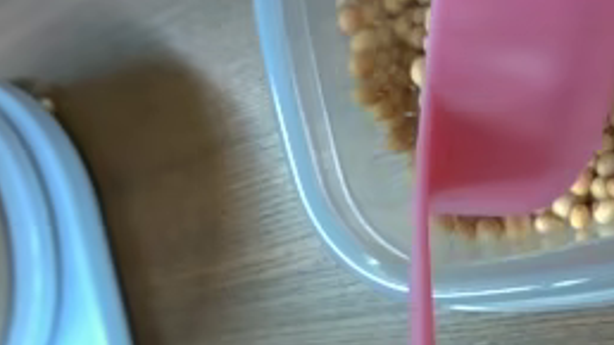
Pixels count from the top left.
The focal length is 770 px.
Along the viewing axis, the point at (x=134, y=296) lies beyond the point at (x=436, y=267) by 17.6 cm.
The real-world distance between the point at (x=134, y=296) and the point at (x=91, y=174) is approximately 5.7 cm.
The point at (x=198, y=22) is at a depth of 31.7 cm.
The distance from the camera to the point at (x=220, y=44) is 31.0 cm.
